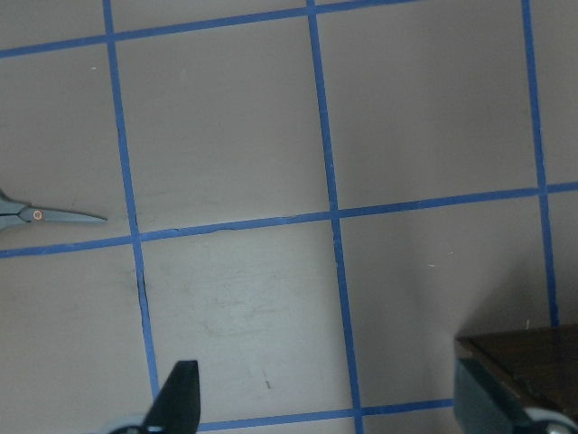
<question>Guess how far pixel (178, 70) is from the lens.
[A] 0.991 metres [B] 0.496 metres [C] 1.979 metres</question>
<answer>B</answer>
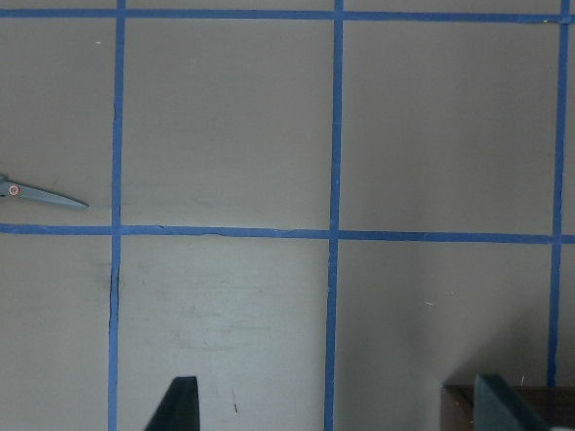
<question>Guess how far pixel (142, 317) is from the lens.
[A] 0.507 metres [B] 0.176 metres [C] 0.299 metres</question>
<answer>A</answer>
